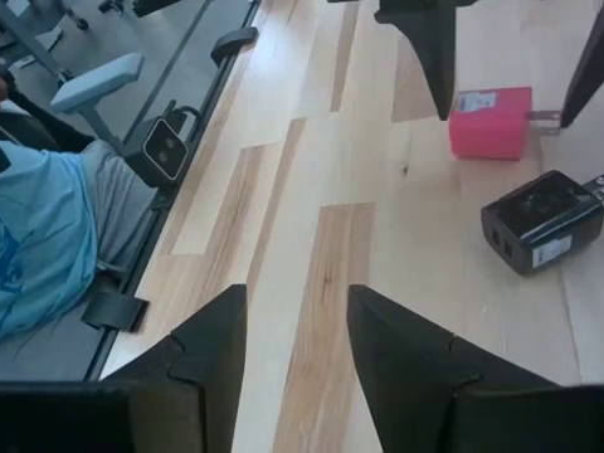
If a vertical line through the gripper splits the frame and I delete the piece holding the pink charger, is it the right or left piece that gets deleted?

Right

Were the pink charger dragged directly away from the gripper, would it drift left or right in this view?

Right

